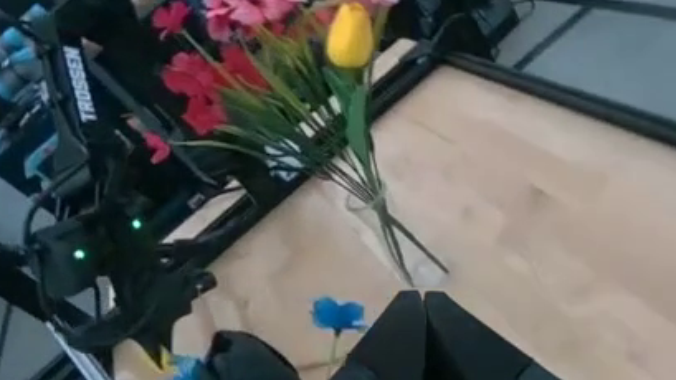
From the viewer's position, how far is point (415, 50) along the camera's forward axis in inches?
37.20

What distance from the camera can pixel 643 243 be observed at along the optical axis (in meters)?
0.468

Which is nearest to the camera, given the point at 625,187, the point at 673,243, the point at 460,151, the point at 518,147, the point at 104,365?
the point at 673,243

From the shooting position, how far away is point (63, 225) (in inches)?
22.28

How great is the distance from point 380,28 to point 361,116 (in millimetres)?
73

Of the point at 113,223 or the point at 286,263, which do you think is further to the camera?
the point at 286,263

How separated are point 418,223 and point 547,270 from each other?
0.626ft

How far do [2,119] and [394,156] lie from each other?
2828mm

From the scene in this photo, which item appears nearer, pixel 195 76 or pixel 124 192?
pixel 195 76

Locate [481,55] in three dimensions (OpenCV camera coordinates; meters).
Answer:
(0.240, -0.223, 0.875)

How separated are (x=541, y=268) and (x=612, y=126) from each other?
0.203 metres

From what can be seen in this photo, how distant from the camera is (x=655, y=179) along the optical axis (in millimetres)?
509

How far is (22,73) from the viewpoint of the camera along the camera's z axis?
258.0cm

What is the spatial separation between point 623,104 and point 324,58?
378 mm

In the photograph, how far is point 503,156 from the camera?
660mm

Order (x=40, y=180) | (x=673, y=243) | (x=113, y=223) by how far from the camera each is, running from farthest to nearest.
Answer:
(x=40, y=180), (x=113, y=223), (x=673, y=243)

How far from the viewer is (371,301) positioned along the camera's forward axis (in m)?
0.618

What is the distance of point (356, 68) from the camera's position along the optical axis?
40.6cm

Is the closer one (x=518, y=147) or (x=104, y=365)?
(x=518, y=147)

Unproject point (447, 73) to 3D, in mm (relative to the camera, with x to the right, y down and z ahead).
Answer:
(182, -192, 875)

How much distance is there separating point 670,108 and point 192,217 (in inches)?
59.62

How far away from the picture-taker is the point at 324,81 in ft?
1.410

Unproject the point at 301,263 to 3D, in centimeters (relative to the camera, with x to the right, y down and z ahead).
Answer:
(-4.9, 10.3, 74.5)
